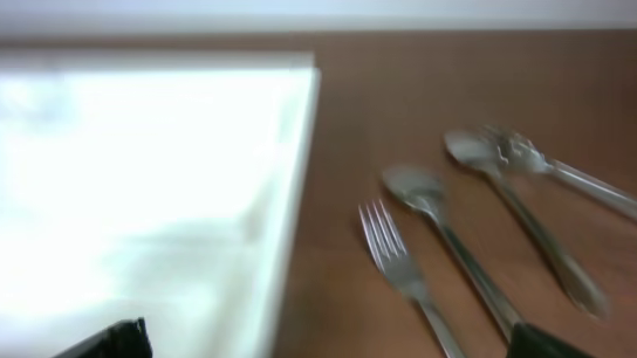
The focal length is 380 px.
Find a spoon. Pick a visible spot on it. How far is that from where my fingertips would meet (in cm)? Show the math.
Where the fingertips would meet: pixel (322, 341), depth ≈ 9.5 cm
Spoon: pixel (475, 151), depth ≈ 35.9 cm
Forward = object depth - fingertip depth = 35.9 - 9.5 = 26.4 cm
Right of the fingertips ≈ 14.5 cm
Down from the fingertips ≈ -8.3 cm
Straight-line distance = √(forward² + right² + down²) = √(26.4² + 14.5² + (-8.3)²) = 31.2 cm
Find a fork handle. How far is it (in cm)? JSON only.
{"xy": [452, 351], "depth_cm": 23.1}
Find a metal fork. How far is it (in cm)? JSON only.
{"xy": [398, 267], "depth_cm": 27.5}
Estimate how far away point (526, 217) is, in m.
0.299
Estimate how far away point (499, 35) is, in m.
0.531
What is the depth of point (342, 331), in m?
0.244
